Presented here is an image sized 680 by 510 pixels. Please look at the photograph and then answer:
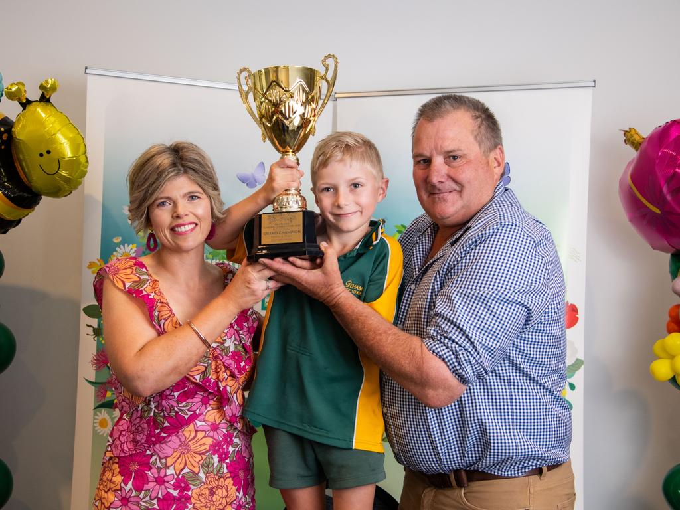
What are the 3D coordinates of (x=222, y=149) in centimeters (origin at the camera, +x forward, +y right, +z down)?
(326, -59, -53)

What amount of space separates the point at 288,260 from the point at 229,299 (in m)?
0.20

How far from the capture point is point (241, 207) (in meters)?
2.05

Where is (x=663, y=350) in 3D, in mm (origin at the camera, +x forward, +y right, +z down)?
(2662, 1320, 391)

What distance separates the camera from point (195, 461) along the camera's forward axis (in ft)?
5.70

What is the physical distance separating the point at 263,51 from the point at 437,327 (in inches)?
99.1

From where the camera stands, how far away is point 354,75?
3.73 m

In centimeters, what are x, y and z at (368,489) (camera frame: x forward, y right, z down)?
(187, 8, 67)

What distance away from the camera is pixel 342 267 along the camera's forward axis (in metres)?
1.96

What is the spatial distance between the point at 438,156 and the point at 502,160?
231mm

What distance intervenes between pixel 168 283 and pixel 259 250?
11.4 inches

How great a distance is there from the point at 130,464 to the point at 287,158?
1.00m

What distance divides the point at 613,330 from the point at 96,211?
277cm

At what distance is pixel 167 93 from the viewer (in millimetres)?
3203

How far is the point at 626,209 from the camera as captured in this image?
2.71 m

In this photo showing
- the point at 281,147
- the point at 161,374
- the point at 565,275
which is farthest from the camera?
the point at 565,275

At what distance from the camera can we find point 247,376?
190cm

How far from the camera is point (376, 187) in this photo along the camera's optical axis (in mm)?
2029

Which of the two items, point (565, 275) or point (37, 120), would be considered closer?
point (37, 120)

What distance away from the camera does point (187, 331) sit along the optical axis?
168 cm

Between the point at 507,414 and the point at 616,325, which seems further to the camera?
the point at 616,325

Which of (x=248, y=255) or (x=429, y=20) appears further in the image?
(x=429, y=20)

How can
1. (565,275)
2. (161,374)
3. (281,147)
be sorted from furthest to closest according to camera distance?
(565,275) → (281,147) → (161,374)
